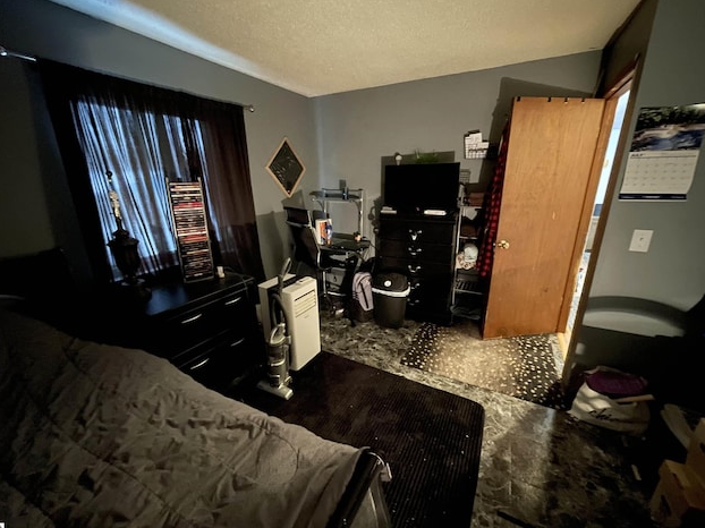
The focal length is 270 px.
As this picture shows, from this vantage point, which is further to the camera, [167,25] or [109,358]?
[167,25]

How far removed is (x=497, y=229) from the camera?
2332mm

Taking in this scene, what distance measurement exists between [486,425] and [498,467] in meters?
0.26

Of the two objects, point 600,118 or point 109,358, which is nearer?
point 109,358

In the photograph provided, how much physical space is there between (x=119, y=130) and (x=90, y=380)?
153 cm

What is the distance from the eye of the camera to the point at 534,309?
2.48 metres

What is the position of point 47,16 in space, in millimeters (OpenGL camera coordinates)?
(-1641, 1330, -1449)

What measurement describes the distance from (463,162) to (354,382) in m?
2.37

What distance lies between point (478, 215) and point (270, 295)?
2.21 metres

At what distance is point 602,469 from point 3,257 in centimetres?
329

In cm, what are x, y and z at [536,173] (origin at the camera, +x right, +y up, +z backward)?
(147, 72, -217)

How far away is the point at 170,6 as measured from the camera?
153 cm

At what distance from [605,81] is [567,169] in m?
0.73

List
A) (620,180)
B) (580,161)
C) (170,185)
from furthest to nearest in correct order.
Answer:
(580,161)
(170,185)
(620,180)

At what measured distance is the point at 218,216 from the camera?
2.35m

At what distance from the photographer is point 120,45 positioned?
5.63 ft

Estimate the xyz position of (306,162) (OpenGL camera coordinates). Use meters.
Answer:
(-0.56, 1.23, -3.29)

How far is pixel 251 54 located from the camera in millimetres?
2139

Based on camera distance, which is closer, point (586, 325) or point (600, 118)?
point (586, 325)

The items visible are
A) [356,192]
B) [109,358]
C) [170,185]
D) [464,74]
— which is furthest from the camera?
[356,192]

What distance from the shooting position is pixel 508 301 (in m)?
2.47

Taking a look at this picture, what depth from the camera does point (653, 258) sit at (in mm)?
1520

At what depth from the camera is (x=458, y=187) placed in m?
2.59
